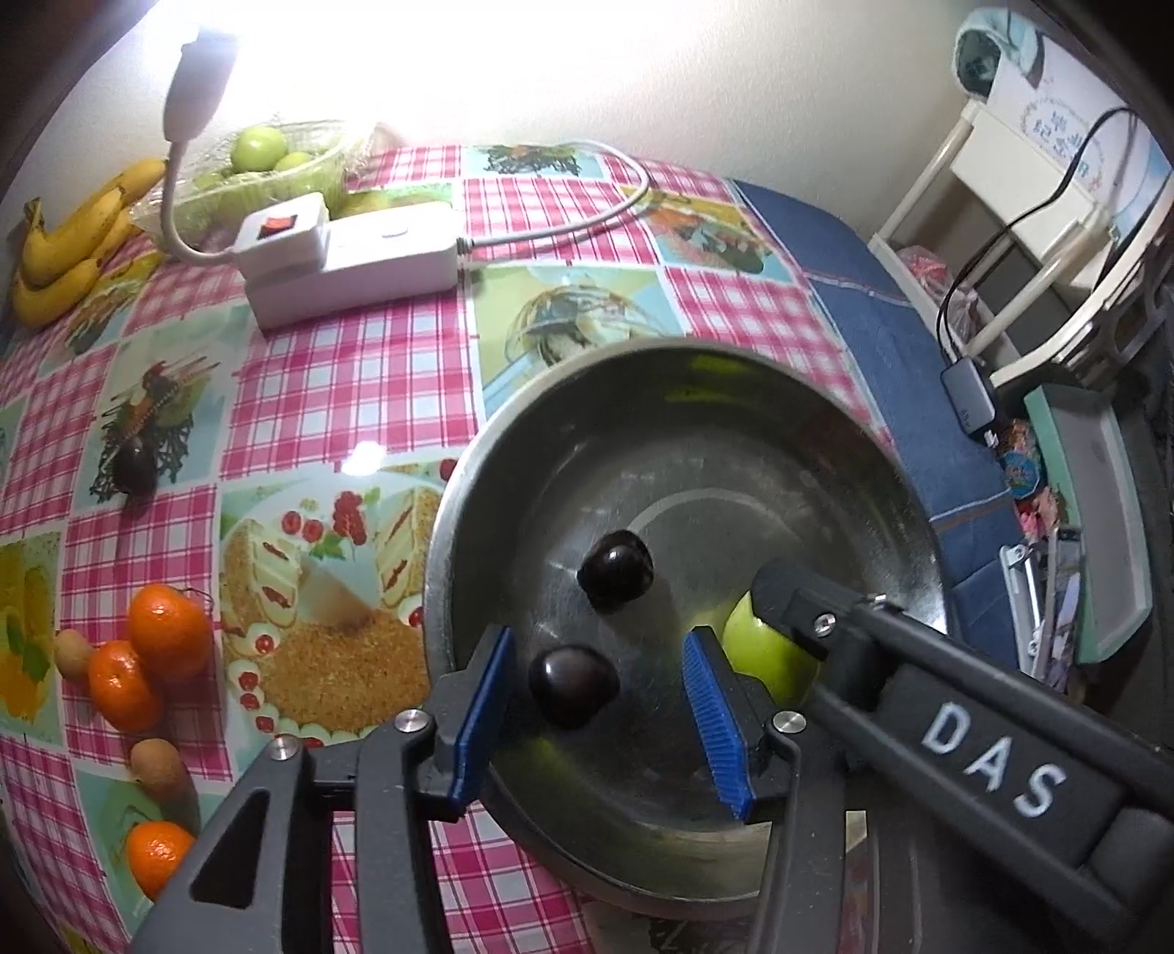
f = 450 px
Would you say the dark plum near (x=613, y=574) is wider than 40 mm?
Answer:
No
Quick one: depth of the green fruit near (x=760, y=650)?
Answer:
It's about 138 mm away.
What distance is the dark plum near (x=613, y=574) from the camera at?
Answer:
The depth is 149 mm.
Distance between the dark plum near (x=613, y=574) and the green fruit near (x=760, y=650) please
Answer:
Around 56 mm, point to point.
